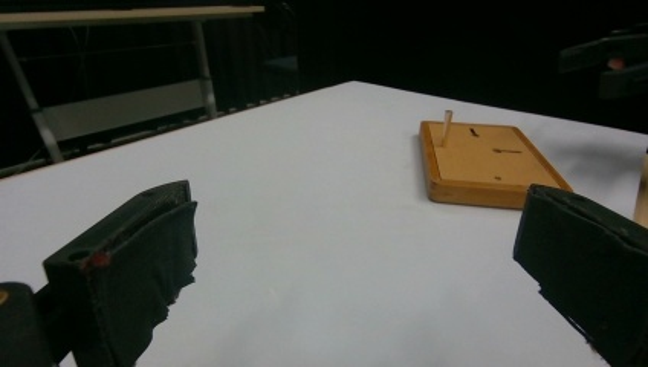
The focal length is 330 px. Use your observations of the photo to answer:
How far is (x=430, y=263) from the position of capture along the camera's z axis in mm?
239

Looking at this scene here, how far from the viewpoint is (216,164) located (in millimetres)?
381

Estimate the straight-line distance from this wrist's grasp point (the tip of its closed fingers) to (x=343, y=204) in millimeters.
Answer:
195

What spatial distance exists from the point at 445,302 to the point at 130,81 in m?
1.981

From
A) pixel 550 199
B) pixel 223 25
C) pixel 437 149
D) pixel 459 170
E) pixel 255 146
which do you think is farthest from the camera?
pixel 223 25

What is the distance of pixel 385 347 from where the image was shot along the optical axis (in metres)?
0.182

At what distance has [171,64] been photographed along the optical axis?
187.9 centimetres

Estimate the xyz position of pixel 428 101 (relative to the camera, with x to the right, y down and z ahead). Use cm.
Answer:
(18.6, -14.7, 59.1)

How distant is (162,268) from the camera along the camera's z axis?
0.242ft

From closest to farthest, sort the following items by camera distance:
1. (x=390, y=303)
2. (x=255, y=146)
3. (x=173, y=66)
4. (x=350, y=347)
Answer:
(x=350, y=347) < (x=390, y=303) < (x=255, y=146) < (x=173, y=66)

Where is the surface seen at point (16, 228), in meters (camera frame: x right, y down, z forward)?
(-0.262, 0.038, 0.280)

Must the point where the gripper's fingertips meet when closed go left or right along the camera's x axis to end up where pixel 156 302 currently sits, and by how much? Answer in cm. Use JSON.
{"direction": "left", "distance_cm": 4.6}

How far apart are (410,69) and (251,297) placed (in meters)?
0.784

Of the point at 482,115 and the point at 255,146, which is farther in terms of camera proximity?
the point at 482,115

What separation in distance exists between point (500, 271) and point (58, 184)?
16.65 inches

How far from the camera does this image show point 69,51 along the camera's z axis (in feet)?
4.958

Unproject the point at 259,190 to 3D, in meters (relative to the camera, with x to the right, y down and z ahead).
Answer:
(-0.065, 0.007, 0.331)

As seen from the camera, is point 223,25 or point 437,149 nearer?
point 437,149

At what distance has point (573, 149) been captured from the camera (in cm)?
41.1

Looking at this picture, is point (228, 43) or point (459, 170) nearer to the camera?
point (459, 170)

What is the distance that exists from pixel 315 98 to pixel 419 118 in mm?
202

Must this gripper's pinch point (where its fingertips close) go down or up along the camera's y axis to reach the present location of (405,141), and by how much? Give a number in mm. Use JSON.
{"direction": "up", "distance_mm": 63}

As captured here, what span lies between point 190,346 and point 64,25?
4.245 feet

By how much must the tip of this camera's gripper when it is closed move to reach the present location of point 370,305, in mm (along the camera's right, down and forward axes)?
(19, 68, 94)

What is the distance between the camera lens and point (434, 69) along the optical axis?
0.798m

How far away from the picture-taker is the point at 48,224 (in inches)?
11.22

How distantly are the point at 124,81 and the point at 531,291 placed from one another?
2.002m
